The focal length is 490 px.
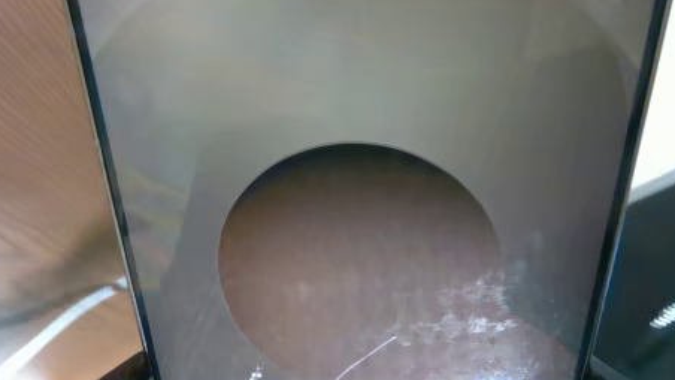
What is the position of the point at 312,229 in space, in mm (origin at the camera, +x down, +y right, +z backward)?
(6, -4, -78)

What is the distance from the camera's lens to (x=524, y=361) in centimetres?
8.2

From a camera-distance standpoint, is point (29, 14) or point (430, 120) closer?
point (430, 120)

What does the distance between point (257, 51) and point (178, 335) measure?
52 millimetres

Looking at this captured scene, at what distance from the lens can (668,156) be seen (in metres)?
0.462

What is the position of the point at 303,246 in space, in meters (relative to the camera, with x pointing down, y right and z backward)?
(0.009, -0.005, -0.079)

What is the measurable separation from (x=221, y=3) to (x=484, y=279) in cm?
5.7

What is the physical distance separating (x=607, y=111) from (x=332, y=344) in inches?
2.29

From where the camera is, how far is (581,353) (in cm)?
8.1

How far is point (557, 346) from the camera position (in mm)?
80

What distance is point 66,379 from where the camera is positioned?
2.455 feet

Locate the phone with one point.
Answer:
[368, 222]

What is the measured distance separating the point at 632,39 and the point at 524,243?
33mm

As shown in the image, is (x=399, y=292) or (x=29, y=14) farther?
(x=29, y=14)

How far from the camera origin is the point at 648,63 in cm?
6.3

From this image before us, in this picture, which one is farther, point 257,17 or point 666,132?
point 666,132

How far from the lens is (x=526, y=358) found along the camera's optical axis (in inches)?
3.23

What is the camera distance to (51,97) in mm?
360
